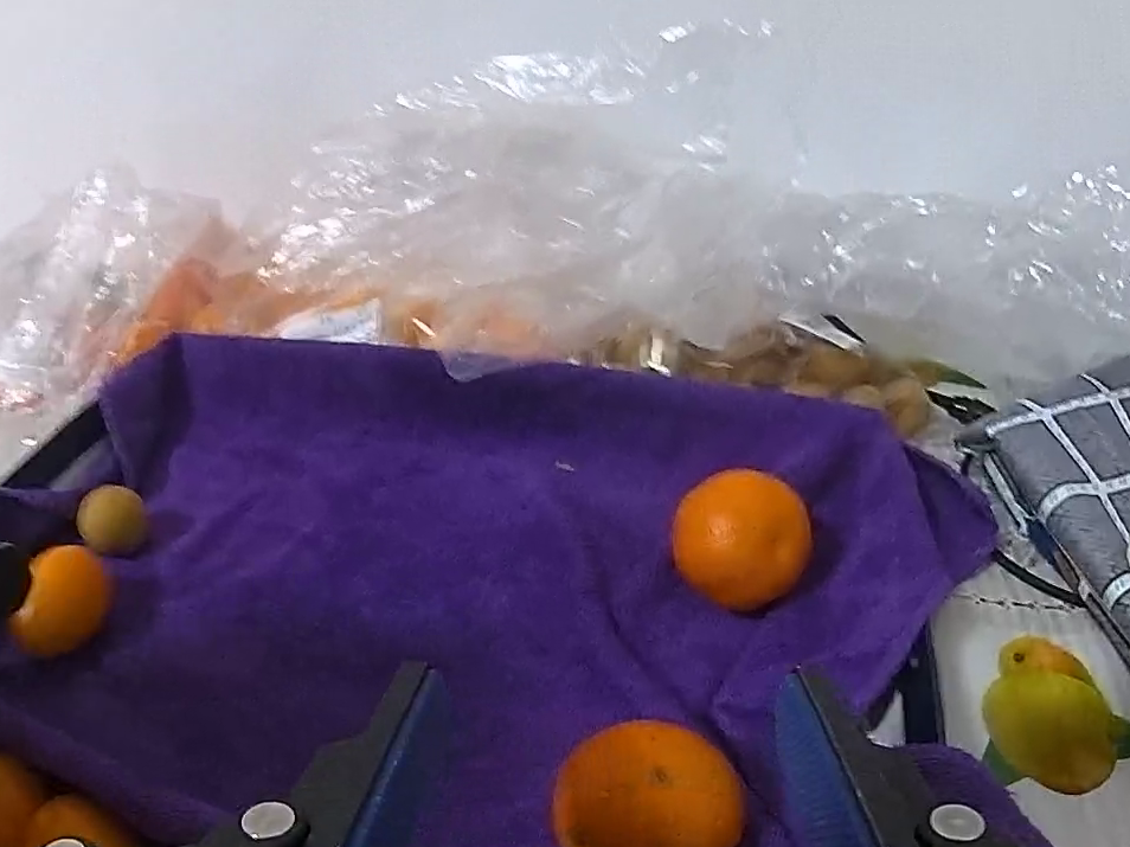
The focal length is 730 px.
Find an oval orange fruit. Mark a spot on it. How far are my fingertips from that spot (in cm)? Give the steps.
Where the fingertips would meet: pixel (614, 696), depth ≈ 12.9 cm
Oval orange fruit: pixel (744, 528), depth ≈ 20.8 cm
Forward = object depth - fingertip depth = 20.8 - 12.9 = 7.9 cm
Right of the fingertips ≈ 3.8 cm
Down from the fingertips ≈ -2.7 cm
Distance = √(forward² + right² + down²) = √(7.9² + 3.8² + (-2.7)²) = 9.2 cm
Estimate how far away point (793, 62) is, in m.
0.303
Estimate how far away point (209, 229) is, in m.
0.338
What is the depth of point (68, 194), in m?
0.304
